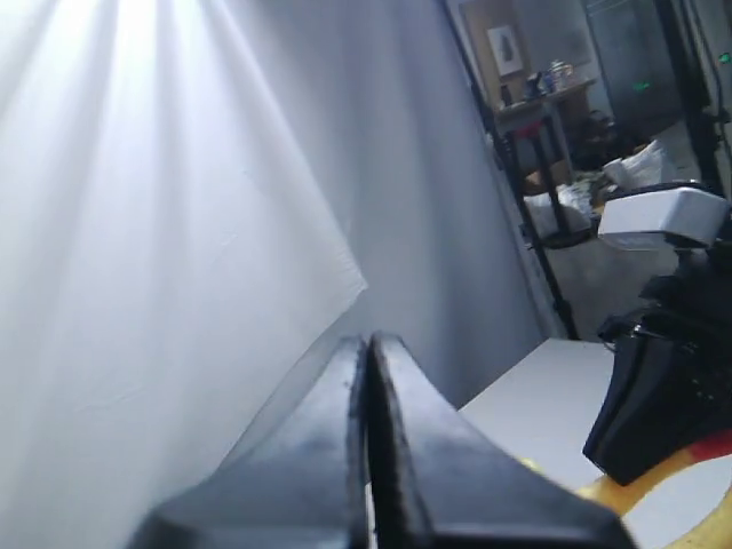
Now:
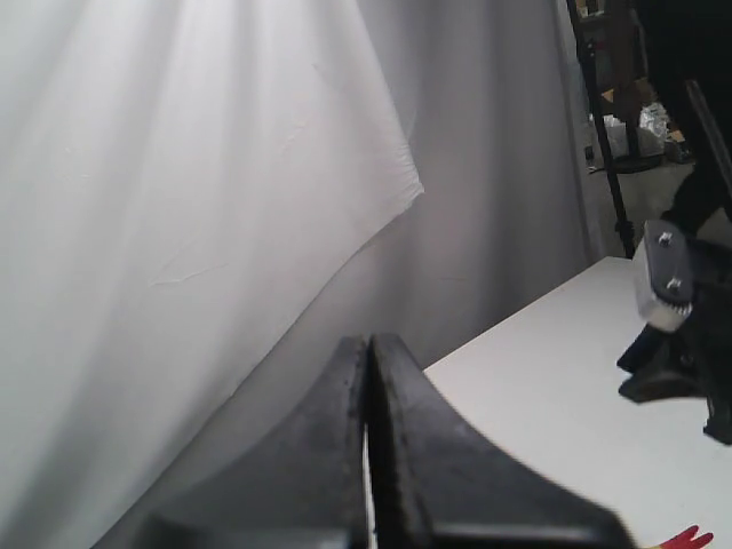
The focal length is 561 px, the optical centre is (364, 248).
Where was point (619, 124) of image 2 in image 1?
[547, 203]
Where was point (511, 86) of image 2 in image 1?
[440, 179]
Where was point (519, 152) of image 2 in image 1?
[455, 240]
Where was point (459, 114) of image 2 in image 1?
[393, 209]
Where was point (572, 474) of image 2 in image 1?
out of view
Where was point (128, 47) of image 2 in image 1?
[51, 169]
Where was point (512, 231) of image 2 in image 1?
[458, 318]
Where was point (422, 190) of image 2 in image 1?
[366, 286]
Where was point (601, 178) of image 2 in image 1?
[535, 259]
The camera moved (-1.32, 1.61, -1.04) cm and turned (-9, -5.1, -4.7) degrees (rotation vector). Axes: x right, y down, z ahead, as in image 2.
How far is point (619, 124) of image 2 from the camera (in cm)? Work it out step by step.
Same point in image 1: (547, 203)
Lens distortion: small
Corrected for the turn = (547, 203) rotated by (9, 5.1, 4.7) degrees = (616, 128)
Shift in y = 128 - 124 = 4 px, too small to triangulate
Estimated depth ≈ 275.8 cm
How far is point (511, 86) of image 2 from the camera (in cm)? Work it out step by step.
Same point in image 1: (440, 179)
Lens distortion: small
Corrected for the turn = (440, 179) rotated by (9, 5.1, 4.7) degrees = (504, 94)
Shift in y = 94 - 86 = 8 px, too small to triangulate
Estimated depth ≈ 100.1 cm
